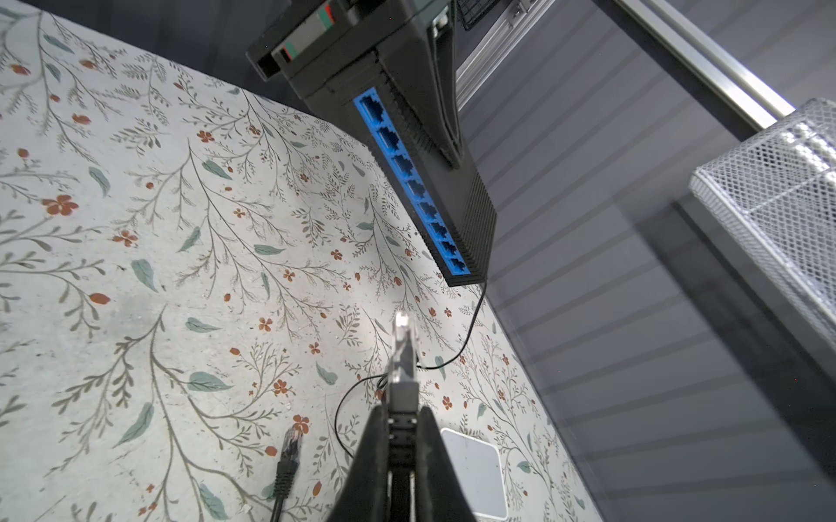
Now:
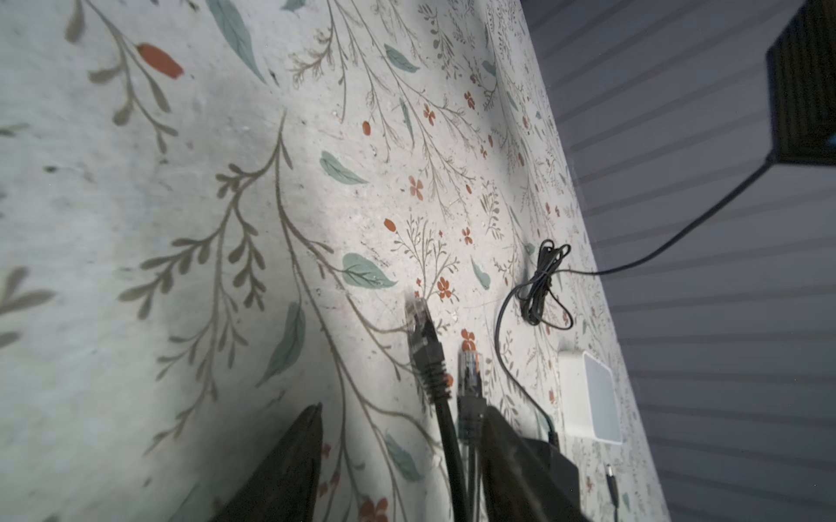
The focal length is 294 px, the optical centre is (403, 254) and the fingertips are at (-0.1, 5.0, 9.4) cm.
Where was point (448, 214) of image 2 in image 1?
[295, 336]
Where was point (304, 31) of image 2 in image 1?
[190, 258]
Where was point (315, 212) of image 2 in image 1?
[175, 352]
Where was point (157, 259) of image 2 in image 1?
[74, 387]
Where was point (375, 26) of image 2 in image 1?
[248, 237]
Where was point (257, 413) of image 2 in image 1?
[109, 462]
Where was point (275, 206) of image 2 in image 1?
[148, 353]
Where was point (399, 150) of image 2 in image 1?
[253, 304]
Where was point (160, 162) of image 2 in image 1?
[88, 342]
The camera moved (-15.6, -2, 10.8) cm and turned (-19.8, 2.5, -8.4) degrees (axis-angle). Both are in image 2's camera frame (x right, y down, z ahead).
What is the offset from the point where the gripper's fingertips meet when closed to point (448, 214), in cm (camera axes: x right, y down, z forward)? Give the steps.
Same point in image 1: (295, 336)
Lens distortion: small
Without the rotation = (295, 336) rotated by (19.8, -2.5, 8.4) degrees = (280, 216)
Disparity in x = 280 - 448 = -168 px
Pixels from centre = 280 - 403 = -123 px
Depth = (focal length * move right - pixels from centre * move ahead) / disparity = (294 * (-15.6) - (-123) * 10.8) / (-168) = (-4586.4 - (-1328.4)) / (-168) = -3258 / (-168) = 19.4 cm
Right of the camera = (x - centre x) * depth / focal length = (448 - 403) * 19.4 / 294 = 3.0 cm
Down from the camera = (y - centre y) * depth / focal length = (214 - 254) * 19.4 / 294 = -2.6 cm
Offset = (right, down, depth) - fingertips = (3.0, -2.6, 19.4) - (-0.1, 5.0, 9.4) = (3.1, -7.6, 10.0) cm
Between the fingers? no
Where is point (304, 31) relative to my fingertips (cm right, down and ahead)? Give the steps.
Same point in image 1: (190, 258)
Lens distortion: small
Without the rotation = (190, 258) rotated by (19.8, -2.5, 8.4) degrees = (161, 114)
Disparity in x = 161 - 304 = -143 px
Pixels from centre = 161 - 403 = -242 px
Depth = (focal length * move right - pixels from centre * move ahead) / disparity = (294 * (-15.6) - (-242) * 10.8) / (-143) = (-4586.4 - (-2613.6)) / (-143) = -1972.8 / (-143) = 13.8 cm
Right of the camera: about -4.6 cm
Down from the camera: about -9.8 cm
Offset = (right, down, depth) - fingertips = (-4.6, -9.8, 13.8) - (-0.1, 5.0, 9.4) = (-4.5, -14.8, 4.4) cm
Between the fingers? no
